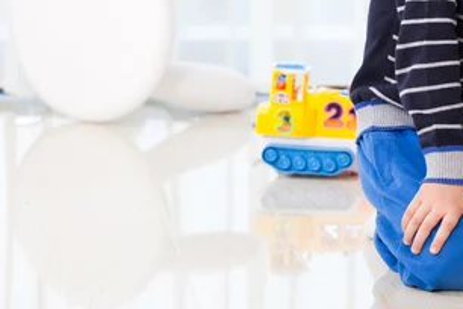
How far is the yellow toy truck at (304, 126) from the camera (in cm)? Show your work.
Edges: (302, 64), (302, 176)
Physical span ≈ 15.5 cm
Span in the image = 176 - 64 = 112 px
Focal length ≈ 2220 px
Distance = focal length · physical span / span in the image = 2220 · 15.5 / 112 = 307.2 cm
